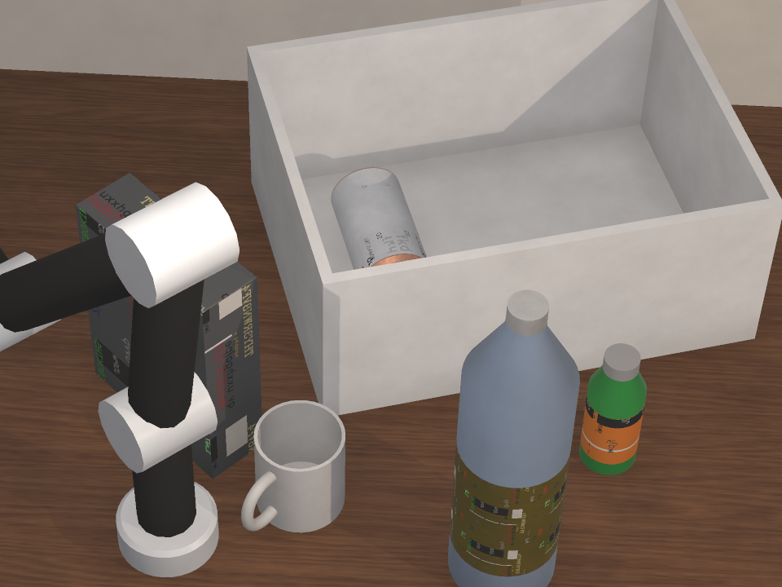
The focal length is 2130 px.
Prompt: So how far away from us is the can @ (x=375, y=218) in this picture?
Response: It's 1.92 m away.

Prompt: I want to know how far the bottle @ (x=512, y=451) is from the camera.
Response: The bottle @ (x=512, y=451) sits about 1.57 m away.

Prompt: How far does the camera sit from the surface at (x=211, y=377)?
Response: Approximately 1.71 m.

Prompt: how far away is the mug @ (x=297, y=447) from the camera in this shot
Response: About 1.79 m from the camera.

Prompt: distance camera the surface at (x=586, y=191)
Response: It's about 2.04 m away.

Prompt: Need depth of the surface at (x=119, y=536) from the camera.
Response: 1.72 m, roughly.

